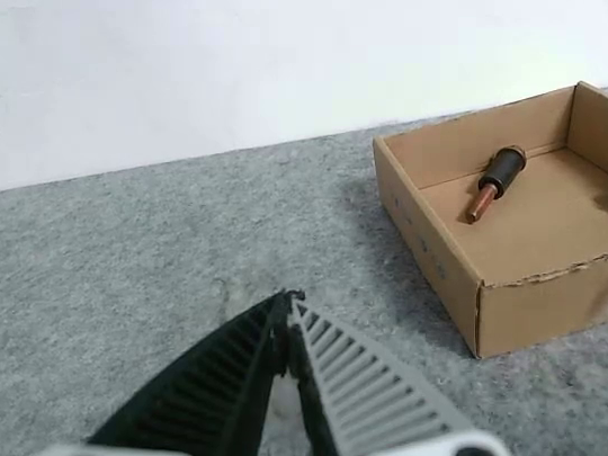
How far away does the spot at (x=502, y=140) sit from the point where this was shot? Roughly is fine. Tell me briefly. Roughly 0.35 metres from the viewpoint.
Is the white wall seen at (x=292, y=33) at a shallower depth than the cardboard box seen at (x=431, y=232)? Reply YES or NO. NO.
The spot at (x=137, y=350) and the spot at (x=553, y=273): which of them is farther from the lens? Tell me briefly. Probably the spot at (x=137, y=350).
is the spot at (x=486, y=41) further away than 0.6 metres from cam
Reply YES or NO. NO.
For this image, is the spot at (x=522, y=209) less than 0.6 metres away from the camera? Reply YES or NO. YES.
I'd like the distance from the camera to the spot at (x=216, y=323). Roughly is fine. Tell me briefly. 0.29 metres or so.
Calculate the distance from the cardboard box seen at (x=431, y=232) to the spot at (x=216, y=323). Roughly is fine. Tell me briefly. Approximately 0.13 metres.
